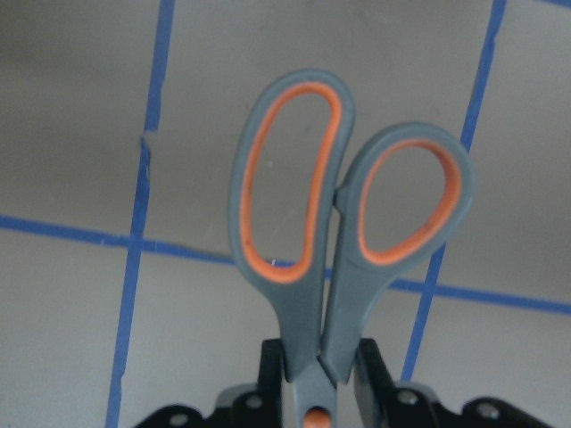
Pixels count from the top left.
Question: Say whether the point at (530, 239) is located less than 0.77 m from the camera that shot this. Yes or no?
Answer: yes

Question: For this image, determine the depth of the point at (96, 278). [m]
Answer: 0.318 m

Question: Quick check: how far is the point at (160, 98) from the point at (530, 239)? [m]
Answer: 0.316 m

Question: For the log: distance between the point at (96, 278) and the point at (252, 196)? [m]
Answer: 0.135 m

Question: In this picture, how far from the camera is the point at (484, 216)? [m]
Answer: 0.338 m

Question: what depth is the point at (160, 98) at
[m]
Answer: 0.299 m

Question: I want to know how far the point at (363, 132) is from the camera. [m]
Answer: 0.317 m

